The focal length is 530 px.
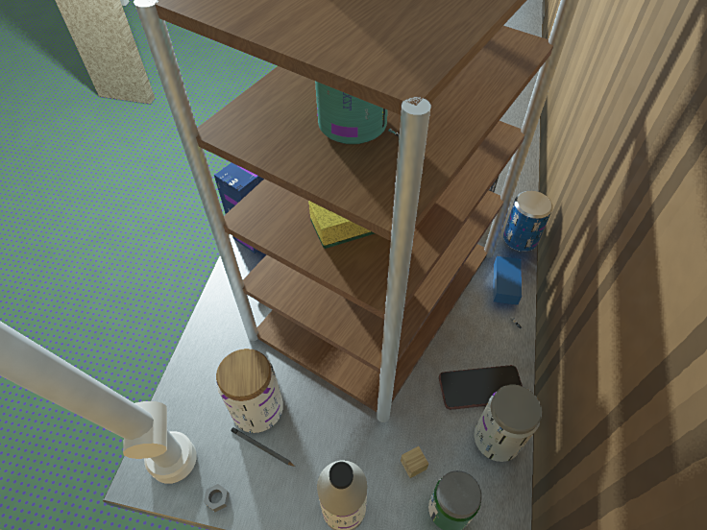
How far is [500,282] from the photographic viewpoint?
100.9 centimetres

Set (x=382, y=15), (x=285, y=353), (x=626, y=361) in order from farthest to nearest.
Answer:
(x=285, y=353) → (x=626, y=361) → (x=382, y=15)

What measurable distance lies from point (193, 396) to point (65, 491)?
88.7 centimetres

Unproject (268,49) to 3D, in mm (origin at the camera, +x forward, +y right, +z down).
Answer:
(439, -70, -178)

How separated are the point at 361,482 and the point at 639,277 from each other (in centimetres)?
42.5

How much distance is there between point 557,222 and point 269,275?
592mm

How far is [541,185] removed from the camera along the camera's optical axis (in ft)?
4.263

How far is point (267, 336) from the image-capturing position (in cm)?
95.9

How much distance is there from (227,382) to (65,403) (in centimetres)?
22.8

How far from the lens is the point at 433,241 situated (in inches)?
27.66

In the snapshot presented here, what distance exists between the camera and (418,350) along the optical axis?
93.9 cm

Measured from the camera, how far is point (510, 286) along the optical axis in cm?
100.4

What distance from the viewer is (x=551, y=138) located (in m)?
1.272

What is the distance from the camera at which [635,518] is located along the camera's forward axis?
1.663 feet

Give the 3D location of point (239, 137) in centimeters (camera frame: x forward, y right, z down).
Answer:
(60.1, -12.9, -14.4)

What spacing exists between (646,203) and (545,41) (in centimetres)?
26.7

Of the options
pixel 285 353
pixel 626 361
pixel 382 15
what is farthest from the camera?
pixel 285 353

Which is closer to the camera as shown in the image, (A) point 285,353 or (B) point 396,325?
(B) point 396,325

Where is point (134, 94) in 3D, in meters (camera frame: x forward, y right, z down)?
(2.525, -1.036, -0.808)

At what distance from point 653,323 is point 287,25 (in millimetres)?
466

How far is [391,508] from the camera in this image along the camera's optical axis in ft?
2.600
